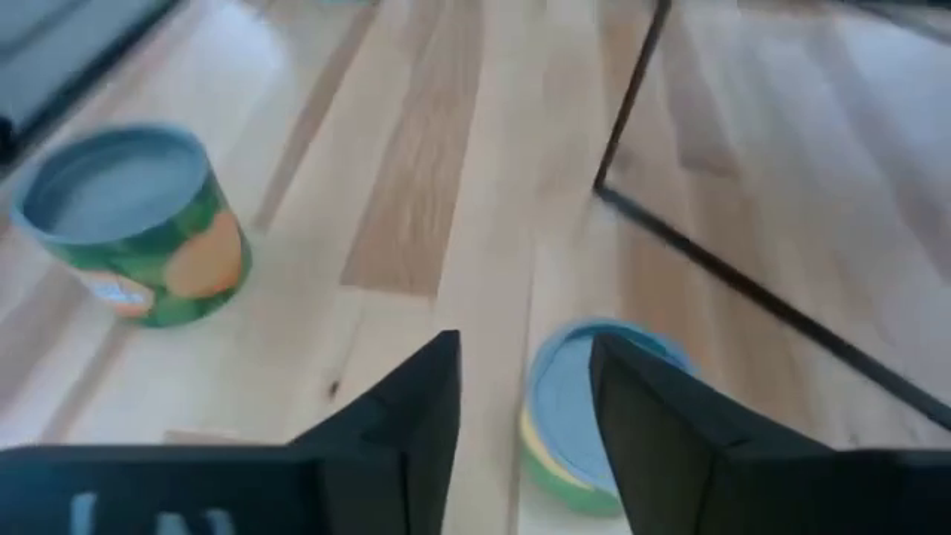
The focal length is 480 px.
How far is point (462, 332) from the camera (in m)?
0.217
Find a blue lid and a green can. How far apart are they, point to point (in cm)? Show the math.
Blue lid: at (559, 376), depth ~ 17.7 cm
Green can: at (121, 205), depth ~ 18.3 cm
Difference across the image ~ 17.8 cm
Depth difference = 18.3 - 17.7 = 0.6 cm
Straight-line distance = sqrt(difference across the image**2 + depth difference**2) = sqrt(17.8**2 + 0.6**2) = 17.8 cm
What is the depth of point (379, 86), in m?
0.326
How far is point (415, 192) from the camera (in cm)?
26.8
